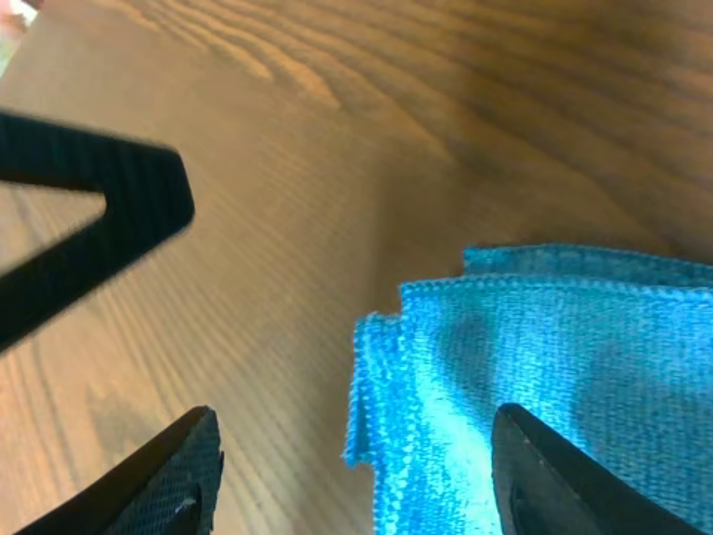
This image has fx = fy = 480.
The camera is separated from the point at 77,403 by 0.29 m.
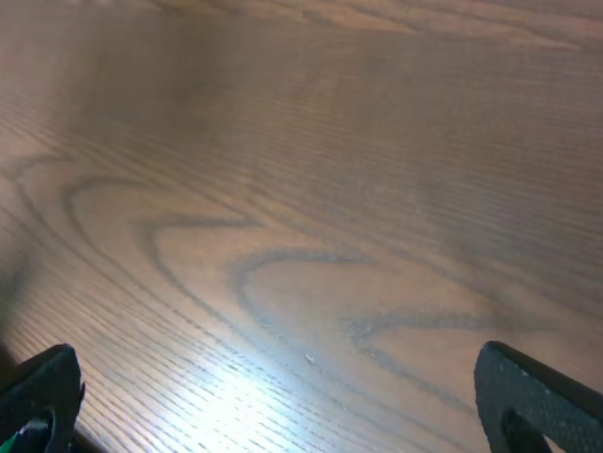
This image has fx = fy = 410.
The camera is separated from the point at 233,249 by 0.31 m.
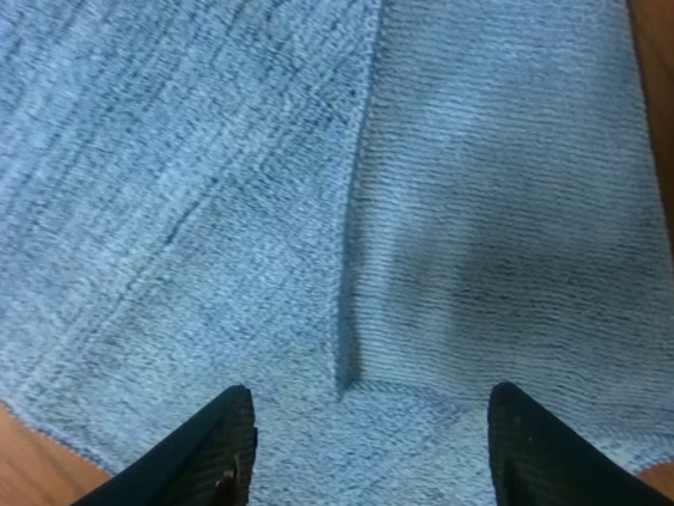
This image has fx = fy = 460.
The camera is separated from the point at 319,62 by 0.13 m.
